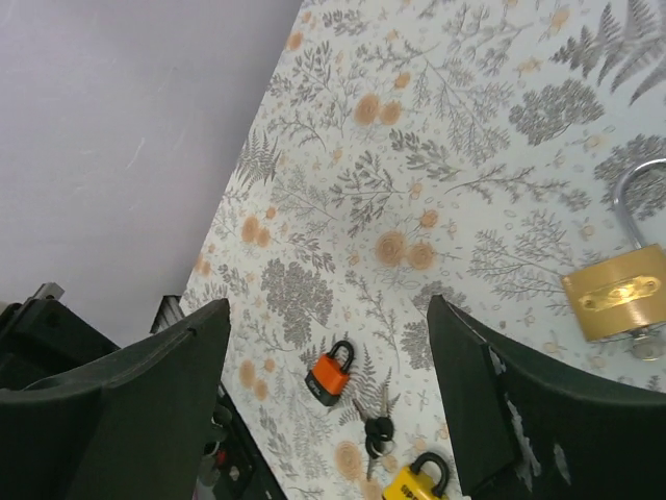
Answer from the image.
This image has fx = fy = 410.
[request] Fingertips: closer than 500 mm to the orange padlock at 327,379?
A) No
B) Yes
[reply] B
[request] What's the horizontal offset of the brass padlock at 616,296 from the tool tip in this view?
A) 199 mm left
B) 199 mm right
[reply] B
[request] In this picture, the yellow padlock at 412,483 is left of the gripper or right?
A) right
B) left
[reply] A
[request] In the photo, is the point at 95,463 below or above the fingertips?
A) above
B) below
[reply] B
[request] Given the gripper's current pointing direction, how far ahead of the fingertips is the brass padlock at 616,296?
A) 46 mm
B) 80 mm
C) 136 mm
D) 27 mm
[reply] B
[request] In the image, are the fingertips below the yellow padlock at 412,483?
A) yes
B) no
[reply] B
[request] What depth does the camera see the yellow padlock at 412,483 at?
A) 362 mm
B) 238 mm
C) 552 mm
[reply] A
